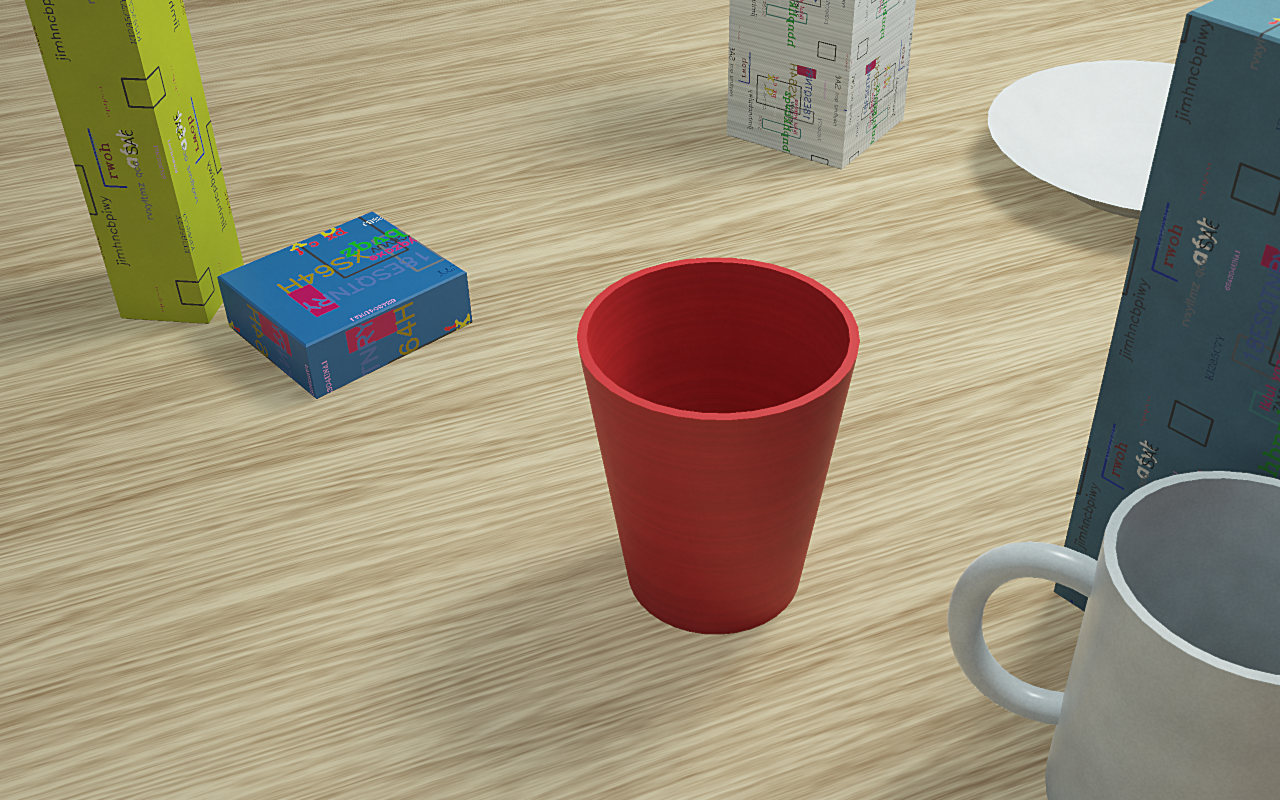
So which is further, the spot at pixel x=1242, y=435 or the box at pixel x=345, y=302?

As for the spot at pixel x=1242, y=435 and the box at pixel x=345, y=302, the farther away is the box at pixel x=345, y=302.

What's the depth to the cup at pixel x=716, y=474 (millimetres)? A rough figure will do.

From the look of it, the cup at pixel x=716, y=474 is 409 mm from the camera.

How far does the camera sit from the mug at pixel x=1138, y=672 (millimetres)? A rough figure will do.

The z-distance from the camera to the mug at pixel x=1138, y=672 is 347 mm.

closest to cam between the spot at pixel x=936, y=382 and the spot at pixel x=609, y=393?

Between the spot at pixel x=609, y=393 and the spot at pixel x=936, y=382, the nearer to the camera turns out to be the spot at pixel x=609, y=393.

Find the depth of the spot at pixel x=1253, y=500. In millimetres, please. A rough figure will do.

From the look of it, the spot at pixel x=1253, y=500 is 382 mm from the camera.

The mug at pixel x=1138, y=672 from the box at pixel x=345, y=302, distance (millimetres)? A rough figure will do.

Straight-line distance, the mug at pixel x=1138, y=672 to the box at pixel x=345, y=302: 358 mm.

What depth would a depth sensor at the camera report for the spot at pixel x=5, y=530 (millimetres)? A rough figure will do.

The spot at pixel x=5, y=530 has a depth from the camera of 515 mm.

